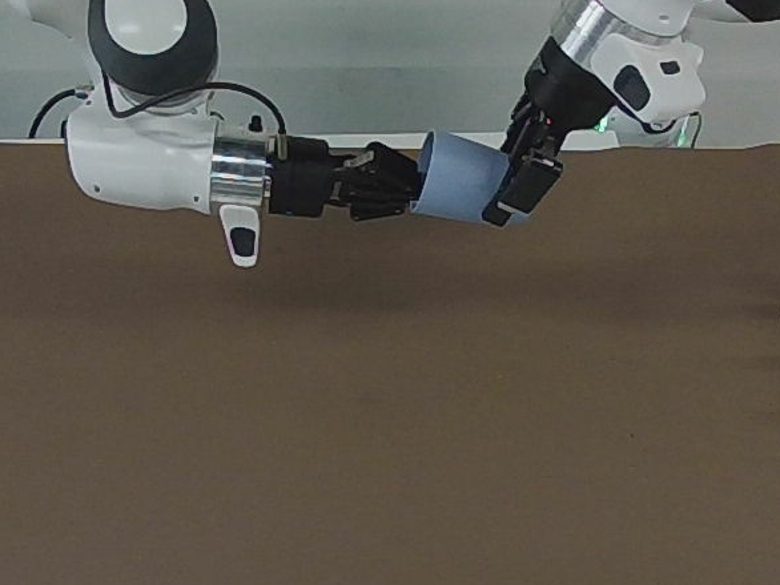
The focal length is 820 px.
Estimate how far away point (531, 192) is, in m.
0.668
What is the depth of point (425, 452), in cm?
95.3
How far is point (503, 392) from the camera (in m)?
1.001
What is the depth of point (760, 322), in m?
1.060
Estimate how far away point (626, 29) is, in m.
0.581
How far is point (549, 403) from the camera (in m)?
0.996
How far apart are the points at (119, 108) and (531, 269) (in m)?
0.601
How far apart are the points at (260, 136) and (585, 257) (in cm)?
56.3
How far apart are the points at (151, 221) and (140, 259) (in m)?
0.069
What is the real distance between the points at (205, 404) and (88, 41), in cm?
47.1
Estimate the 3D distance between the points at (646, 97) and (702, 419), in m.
0.525
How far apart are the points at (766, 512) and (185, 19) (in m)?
0.788
